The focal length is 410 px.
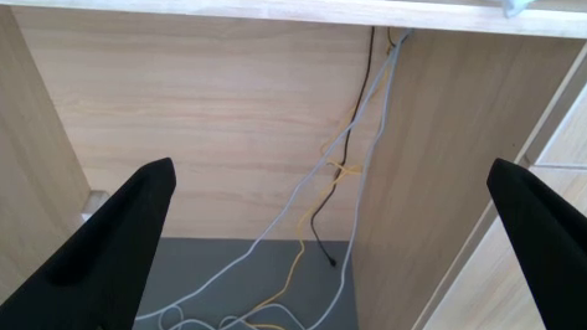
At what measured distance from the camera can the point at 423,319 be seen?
635 mm

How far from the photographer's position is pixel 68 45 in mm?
827

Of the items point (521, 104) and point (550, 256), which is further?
point (521, 104)

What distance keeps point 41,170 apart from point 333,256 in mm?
756

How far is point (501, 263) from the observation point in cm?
49.6

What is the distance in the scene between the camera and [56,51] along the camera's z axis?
835mm

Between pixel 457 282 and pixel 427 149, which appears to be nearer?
pixel 457 282

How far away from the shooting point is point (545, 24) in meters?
0.289

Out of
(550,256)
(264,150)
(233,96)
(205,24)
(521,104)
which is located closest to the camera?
(550,256)

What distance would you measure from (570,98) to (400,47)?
0.483m

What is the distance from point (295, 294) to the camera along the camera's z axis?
3.664 ft

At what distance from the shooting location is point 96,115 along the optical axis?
0.940 m

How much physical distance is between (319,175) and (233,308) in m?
0.420

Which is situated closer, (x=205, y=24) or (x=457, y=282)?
(x=457, y=282)

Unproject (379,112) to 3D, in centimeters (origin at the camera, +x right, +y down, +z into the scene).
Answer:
(19.0, -11.3, 91.7)

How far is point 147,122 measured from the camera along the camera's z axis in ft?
3.115

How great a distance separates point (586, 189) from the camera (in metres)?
0.401

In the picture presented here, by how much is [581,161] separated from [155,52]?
73.6cm

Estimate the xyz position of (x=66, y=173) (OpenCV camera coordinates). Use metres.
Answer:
(-0.518, 0.020, 0.965)

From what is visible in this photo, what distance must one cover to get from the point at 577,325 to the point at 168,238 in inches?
48.78

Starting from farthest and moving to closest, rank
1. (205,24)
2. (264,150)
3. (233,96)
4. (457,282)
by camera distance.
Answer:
1. (264,150)
2. (233,96)
3. (205,24)
4. (457,282)

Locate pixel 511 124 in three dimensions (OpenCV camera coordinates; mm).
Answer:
(224, -41, 421)

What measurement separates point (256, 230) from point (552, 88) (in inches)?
37.41
